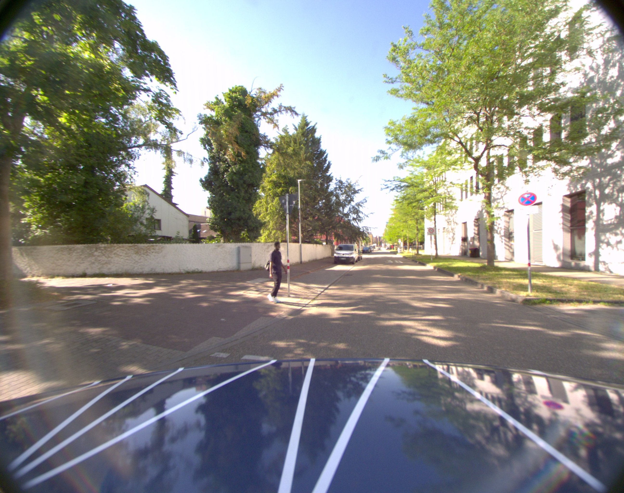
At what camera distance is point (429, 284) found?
9631 millimetres

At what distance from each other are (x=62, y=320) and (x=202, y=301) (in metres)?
2.87

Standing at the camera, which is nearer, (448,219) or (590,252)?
(590,252)

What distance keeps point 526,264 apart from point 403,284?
12986 millimetres

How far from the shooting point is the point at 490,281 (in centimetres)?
928

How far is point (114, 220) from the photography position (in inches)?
417

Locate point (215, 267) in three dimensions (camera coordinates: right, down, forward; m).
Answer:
(-5.48, 1.05, 12.23)

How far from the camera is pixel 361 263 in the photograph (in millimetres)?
22548

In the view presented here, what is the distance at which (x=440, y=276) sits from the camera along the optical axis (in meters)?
12.5

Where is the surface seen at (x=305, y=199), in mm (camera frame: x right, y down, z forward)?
(-827, -5040, 22404)

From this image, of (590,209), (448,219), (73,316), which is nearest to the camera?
(73,316)

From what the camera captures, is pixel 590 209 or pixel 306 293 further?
pixel 590 209

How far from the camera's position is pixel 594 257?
35.6 feet

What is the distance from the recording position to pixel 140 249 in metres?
10.9

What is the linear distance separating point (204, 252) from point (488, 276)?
1437 centimetres

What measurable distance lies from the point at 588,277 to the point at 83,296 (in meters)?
20.4

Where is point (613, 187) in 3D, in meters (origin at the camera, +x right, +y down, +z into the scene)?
(13.59, -2.79, 9.92)

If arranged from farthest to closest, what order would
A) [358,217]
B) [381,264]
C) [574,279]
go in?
[358,217], [381,264], [574,279]

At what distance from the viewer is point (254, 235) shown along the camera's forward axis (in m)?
14.2

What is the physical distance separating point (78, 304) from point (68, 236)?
8387 mm

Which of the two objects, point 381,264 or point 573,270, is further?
point 381,264

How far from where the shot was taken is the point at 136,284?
30.1 ft

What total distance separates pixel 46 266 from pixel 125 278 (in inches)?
162
